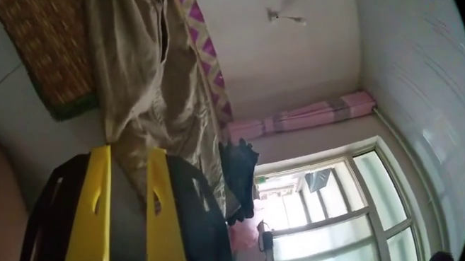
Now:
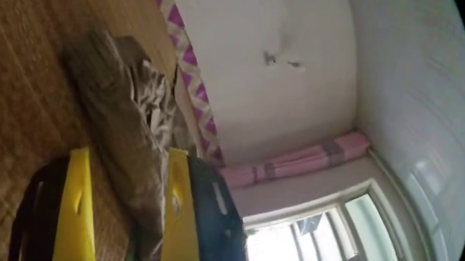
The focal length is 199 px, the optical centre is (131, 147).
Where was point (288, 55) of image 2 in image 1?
[290, 11]
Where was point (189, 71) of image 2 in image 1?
[196, 27]
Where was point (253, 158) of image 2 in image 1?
[261, 112]
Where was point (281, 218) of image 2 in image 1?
[290, 168]
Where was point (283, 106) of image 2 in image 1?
[287, 61]
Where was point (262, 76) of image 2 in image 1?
[265, 31]
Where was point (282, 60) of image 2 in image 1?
[284, 16]
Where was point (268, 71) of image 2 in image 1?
[271, 27]
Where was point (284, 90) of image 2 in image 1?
[288, 46]
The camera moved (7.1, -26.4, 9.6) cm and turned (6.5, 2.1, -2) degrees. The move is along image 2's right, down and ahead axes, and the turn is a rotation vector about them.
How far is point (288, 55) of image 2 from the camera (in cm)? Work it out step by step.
Match in image 1: (290, 11)
Lens distortion: too large to triangulate
Depth by eye: about 152.2 cm
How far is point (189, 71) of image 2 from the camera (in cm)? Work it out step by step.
Match in image 1: (196, 27)
Lens distortion: too large to triangulate
Depth by eye: about 182.7 cm
